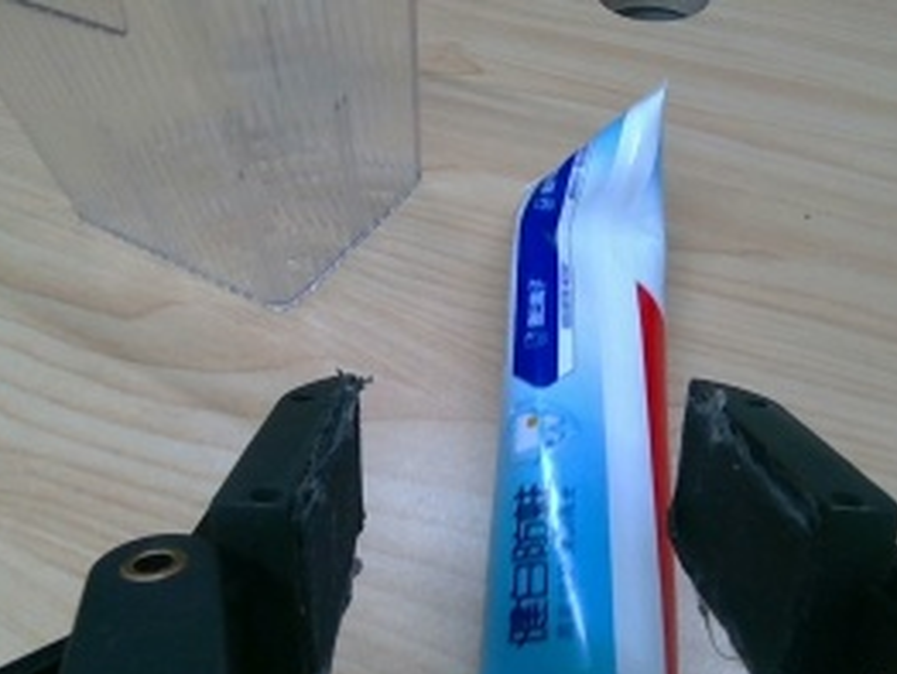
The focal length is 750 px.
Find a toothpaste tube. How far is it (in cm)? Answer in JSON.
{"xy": [580, 662], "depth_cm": 12.6}
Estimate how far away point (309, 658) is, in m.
0.08
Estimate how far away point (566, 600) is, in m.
0.13
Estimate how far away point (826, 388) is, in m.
0.20
